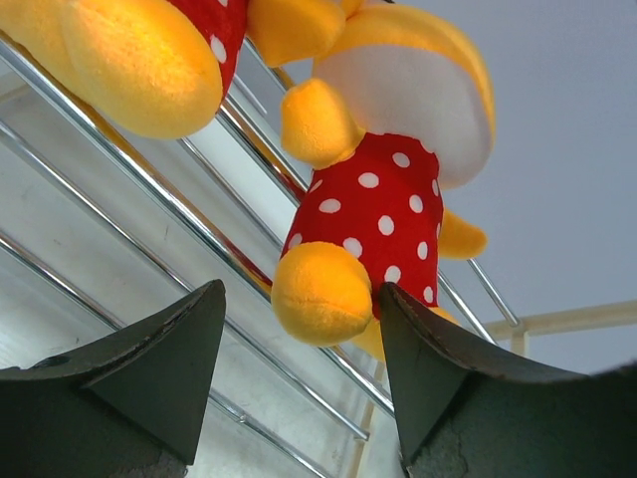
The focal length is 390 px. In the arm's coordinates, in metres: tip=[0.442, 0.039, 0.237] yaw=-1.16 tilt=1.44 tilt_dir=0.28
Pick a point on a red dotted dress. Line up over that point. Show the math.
Red dotted dress: pixel (372, 204)
Spot straight below the gripper: (303, 288)
Offset right in the picture ≈ 0.008 m
Offset up in the picture ≈ 0.028 m
Picture right, in the arm's axes = (cos(yaw), sin(yaw)) = (cos(-1.16), sin(-1.16)) = (0.399, -0.917)
Picture up, in the arm's axes = (-sin(yaw), cos(yaw)) = (0.917, 0.399)
Move = offset right * picture right + offset up * picture up = 0.008 * (0.399, -0.917) + 0.028 * (0.917, 0.399) = (0.029, 0.004) m
Target = tip + move = (0.442, 0.039) + (0.029, 0.004) = (0.471, 0.043) m
Distance to move = sqrt(0.029^2 + 0.004^2) = 0.029 m
Lined up already (within 0.02 m)? 0.029 >= 0.02, so no
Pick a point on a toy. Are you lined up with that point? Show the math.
Toy: pixel (390, 119)
Spot straight below the gripper: (303, 288)
Offset right in the picture ≈ 0.018 m
Offset up in the picture ≈ 0.076 m
Picture right, in the arm's axes = (cos(yaw), sin(yaw)) = (cos(-1.16), sin(-1.16)) = (0.399, -0.917)
Picture up, in the arm's axes = (-sin(yaw), cos(yaw)) = (0.917, 0.399)
Move = offset right * picture right + offset up * picture up = 0.018 * (0.399, -0.917) + 0.076 * (0.917, 0.399) = (0.077, 0.014) m
Target = tip + move = (0.442, 0.039) + (0.077, 0.014) = (0.519, 0.053) m
Distance to move = sqrt(0.077^2 + 0.014^2) = 0.078 m
Lined up (within 0.02 m)? 0.078 >= 0.02, so no
